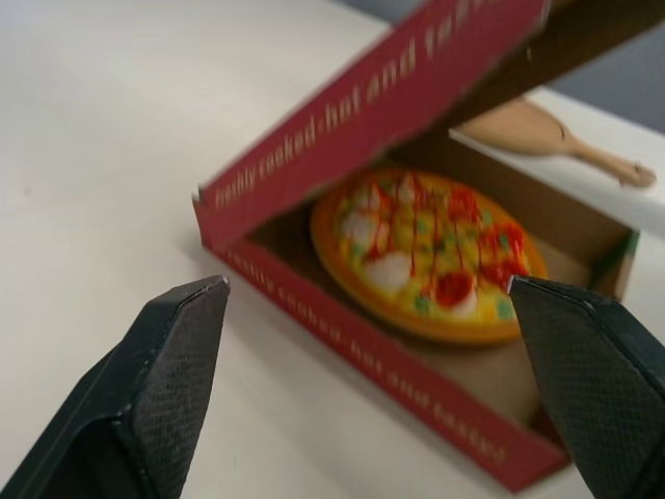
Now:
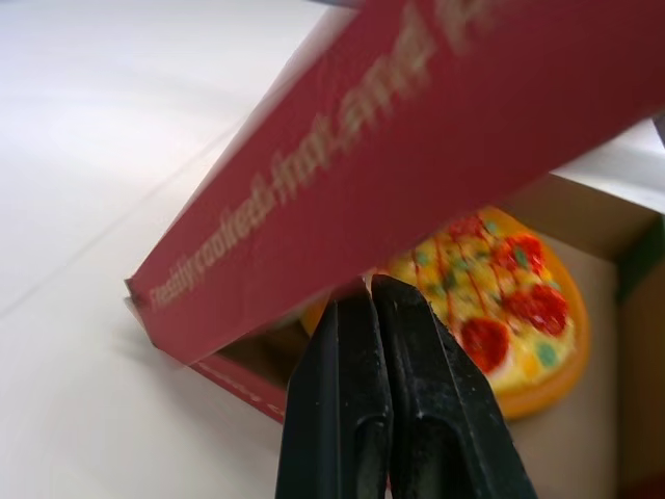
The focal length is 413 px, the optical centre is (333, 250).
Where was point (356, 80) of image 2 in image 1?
moved
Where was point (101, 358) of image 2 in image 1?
[167, 230]
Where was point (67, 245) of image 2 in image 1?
[159, 159]
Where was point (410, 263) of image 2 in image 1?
[412, 224]
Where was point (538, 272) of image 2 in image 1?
[516, 254]
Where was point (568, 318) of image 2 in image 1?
hidden
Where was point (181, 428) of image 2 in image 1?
hidden
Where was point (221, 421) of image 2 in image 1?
[238, 286]
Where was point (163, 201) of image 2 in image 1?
[235, 147]
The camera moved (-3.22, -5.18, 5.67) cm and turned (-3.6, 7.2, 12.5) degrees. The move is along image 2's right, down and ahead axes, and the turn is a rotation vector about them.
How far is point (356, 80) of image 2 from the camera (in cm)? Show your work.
Match in image 1: it moved, so can't triangulate
Estimated depth ≈ 7.0 cm
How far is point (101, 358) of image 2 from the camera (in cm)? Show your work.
Match in image 1: (167, 230)
Lens distortion: small
Without the rotation = (167, 230) rotated by (3.6, -7.2, -12.5) degrees = (100, 247)
Shift in y = 247 - 358 = -111 px
Pixels from centre = 247 - 250 = -3 px
Depth = (focal length × move down - pixels from centre × move ahead) / shift = (413 × (-5.18) - (-3) × 5.67) / (-111) = (-2139.34 - (-17.01)) / (-111) = -2122.33 / (-111) = 19.1 cm
